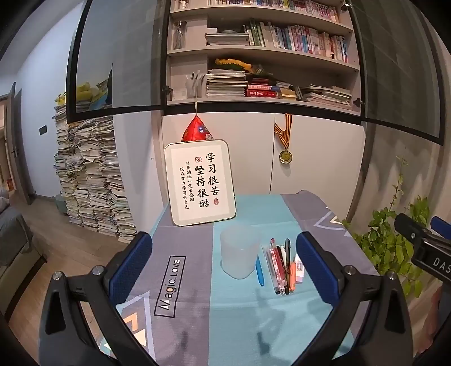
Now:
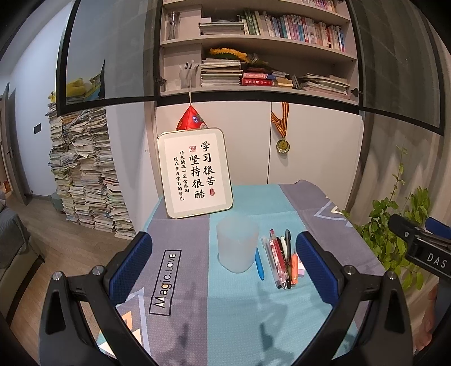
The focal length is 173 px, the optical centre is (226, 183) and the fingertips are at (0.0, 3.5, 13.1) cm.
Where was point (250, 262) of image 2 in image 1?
[251, 269]
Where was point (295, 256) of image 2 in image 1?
[293, 264]
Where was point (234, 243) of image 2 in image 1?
[236, 250]
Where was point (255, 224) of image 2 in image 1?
[257, 233]
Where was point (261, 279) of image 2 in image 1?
[261, 285]
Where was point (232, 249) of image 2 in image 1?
[235, 256]
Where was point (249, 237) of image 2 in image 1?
[251, 244]
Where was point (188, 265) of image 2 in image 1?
[192, 270]
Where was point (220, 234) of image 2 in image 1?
[223, 242]
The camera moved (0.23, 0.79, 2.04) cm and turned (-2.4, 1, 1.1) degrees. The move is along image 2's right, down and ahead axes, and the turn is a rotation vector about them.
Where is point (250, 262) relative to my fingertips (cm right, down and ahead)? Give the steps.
Same point in image 1: (251, 269)
Lens distortion: small
With the camera's turn undone = (251, 269) rotated by (2.4, -1, -1.1) degrees = (249, 259)
Disparity in y = 259 − 262 = -3 px, too small to triangulate
Depth ≈ 30.7 cm
Right of the camera ≈ 4.6 cm
Down from the camera ≈ 15.1 cm
From the fingertips = (right, down, depth) − fingertips = (4.6, 15.1, 30.7) − (0.0, 3.5, 13.1) = (4.6, 11.6, 17.6) cm
Between the fingers? no
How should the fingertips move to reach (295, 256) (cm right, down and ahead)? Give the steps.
Same point in image 1: (293, 264)
Lens distortion: too large to triangulate
Depth ≈ 30.0 cm
Right of the camera ≈ 13.6 cm
Down from the camera ≈ 14.4 cm
From the fingertips = (right, down, depth) − fingertips = (13.6, 14.4, 30.0) − (0.0, 3.5, 13.1) = (13.6, 10.9, 16.9) cm
Between the fingers? no
